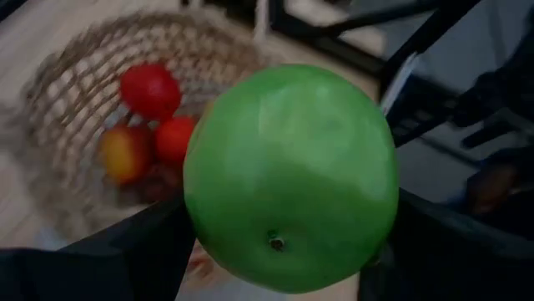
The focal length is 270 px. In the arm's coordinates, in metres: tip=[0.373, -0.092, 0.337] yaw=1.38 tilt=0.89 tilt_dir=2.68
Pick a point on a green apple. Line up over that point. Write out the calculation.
Green apple: pixel (290, 177)
Where the gripper would land: (294, 200)
Offset right in the image ≈ -0.017 m
Offset up in the image ≈ -0.007 m, ignoring height (the point only appears above the landing spot because of the viewpoint)
Image right, in the arm's axes = (cos(yaw), sin(yaw)) = (cos(1.38), sin(1.38)) = (0.190, 0.982)
Image up, in the arm's axes = (-sin(yaw), cos(yaw)) = (-0.982, 0.190)
Move = offset right × image right + offset up × image up = -0.017 × (0.190, 0.982) + (-0.007) × (-0.982, 0.190) = (0.004, -0.018) m
New position = tip + move = (0.373, -0.092) + (0.004, -0.018) = (0.377, -0.110) m
Distance to move = √(0.004² + (-0.018)²) = 0.018 m
Lined up before the move (within 0.02 m)? 0.018 < 0.02, so yes
